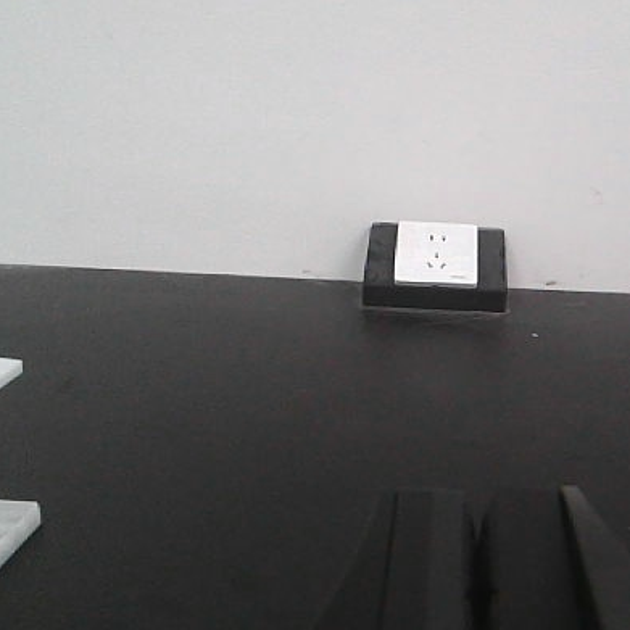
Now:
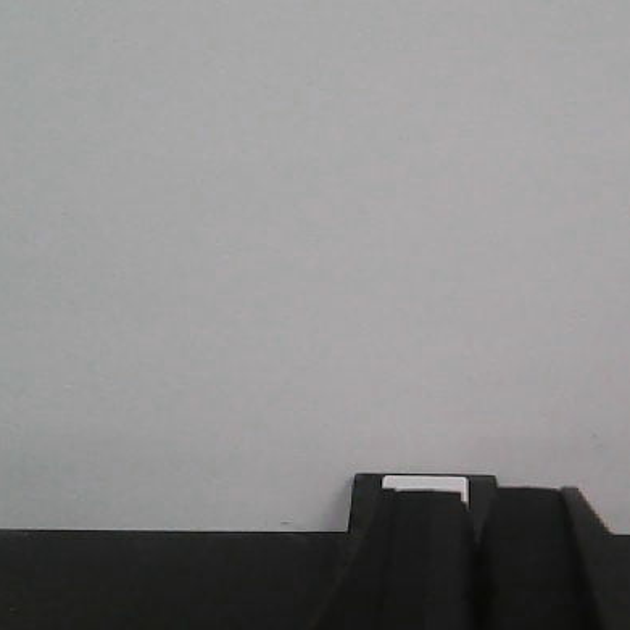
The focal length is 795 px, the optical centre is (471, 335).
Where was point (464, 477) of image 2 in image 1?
[475, 226]
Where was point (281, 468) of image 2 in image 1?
[301, 214]
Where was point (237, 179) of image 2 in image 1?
out of view
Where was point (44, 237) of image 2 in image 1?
out of view
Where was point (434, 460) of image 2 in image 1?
[446, 210]
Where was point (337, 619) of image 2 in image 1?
on the gripper
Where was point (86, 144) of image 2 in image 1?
out of view
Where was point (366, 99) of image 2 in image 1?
out of view
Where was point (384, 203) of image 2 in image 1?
out of view
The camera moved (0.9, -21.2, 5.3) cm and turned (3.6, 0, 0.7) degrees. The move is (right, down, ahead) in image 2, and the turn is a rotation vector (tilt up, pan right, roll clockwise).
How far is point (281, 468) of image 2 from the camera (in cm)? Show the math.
Match in image 1: (301, 214)
Lens distortion: small
Corrected for the turn = (301, 214) rotated by (-3.6, 0, -0.7) degrees = (301, 267)
Shift in y = 267 - 468 = -201 px
Pixels from centre = 267 - 335 = -68 px
Depth = (focal length · move down - pixels from centre · move ahead) / shift = (795 · (-21.2) - (-68) · 5.3) / (-201) = (-16854 - (-360.4)) / (-201) = -16493.6 / (-201) = 82.1 cm
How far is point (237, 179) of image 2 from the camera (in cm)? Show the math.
Match in image 1: out of view, so can't triangulate
Depth ≈ 73.0 cm
